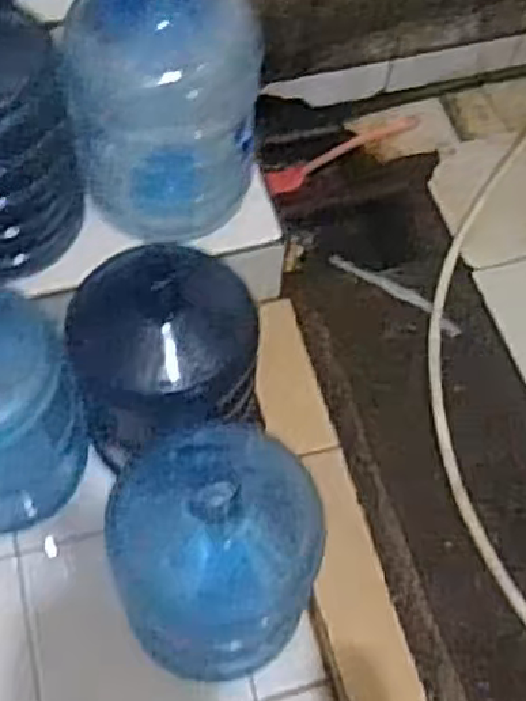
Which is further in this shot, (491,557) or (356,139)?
(356,139)

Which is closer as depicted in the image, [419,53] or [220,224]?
[220,224]

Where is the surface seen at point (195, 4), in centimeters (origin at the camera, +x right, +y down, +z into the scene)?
(-8.9, -45.4, 116.8)

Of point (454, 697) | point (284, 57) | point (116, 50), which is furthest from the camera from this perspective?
point (284, 57)

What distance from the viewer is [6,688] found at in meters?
1.388

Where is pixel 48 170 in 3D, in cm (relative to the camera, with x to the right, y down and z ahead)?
(-31.5, -26.4, 132.3)

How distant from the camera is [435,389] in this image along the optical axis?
1.625 meters

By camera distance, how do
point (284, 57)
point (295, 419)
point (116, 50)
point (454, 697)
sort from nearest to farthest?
point (116, 50) → point (454, 697) → point (295, 419) → point (284, 57)

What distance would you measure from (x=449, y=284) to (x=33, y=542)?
0.846 meters

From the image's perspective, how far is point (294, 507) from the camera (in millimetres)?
1145

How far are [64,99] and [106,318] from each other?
0.313m

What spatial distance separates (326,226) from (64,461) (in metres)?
0.705

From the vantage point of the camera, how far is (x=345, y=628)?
1.371 metres

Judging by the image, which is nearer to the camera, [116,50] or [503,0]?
[116,50]

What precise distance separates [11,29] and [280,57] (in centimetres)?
67.2

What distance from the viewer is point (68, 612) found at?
4.651 ft

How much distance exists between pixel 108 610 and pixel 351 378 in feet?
1.748

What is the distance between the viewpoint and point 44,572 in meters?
1.440

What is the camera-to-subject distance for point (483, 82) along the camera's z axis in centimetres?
193.6

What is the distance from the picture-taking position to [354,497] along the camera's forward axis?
1445mm

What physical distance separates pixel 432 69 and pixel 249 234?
677mm

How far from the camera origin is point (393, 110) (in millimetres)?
1871

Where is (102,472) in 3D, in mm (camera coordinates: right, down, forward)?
(-252, 188, 1472)
